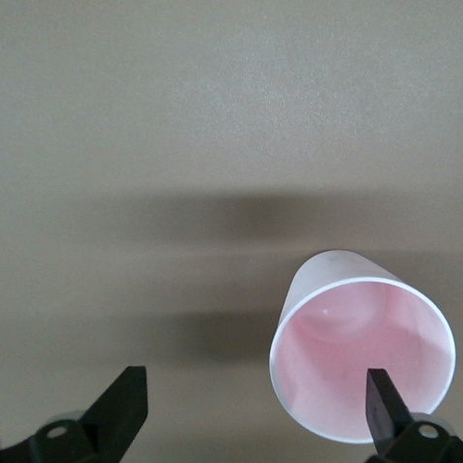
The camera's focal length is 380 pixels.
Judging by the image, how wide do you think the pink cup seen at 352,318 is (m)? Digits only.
0.076

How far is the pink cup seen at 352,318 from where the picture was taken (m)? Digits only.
0.230

